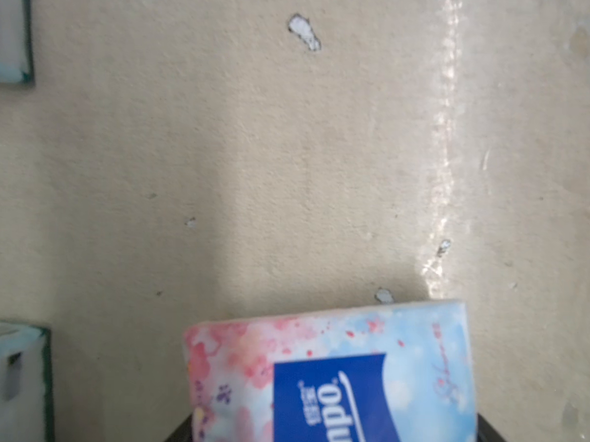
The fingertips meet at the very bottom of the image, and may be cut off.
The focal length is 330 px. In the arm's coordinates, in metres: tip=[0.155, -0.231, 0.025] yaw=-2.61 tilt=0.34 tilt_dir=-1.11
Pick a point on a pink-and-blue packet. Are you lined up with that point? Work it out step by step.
Pink-and-blue packet: pixel (324, 415)
Going straight down, the gripper lands at: (338, 427)
Gap right in the image ~ -0.003 m
Gap up in the image ~ 0.020 m
Image right, in the arm's axes = (cos(yaw), sin(yaw)) = (cos(-2.61), sin(-2.61)) = (-0.862, -0.507)
Image up, in the arm's axes = (-sin(yaw), cos(yaw)) = (0.507, -0.862)
Move = gap right * image right + gap up * image up = -0.003 * (-0.862, -0.507) + 0.020 * (0.507, -0.862) = (0.013, -0.016) m
New position = tip + move = (0.155, -0.231) + (0.013, -0.016) = (0.168, -0.247) m
Length of the move = sqrt(0.013**2 + (-0.016)**2) = 0.021 m
Lined up (within 0.02 m)? 0.021 >= 0.02, so no
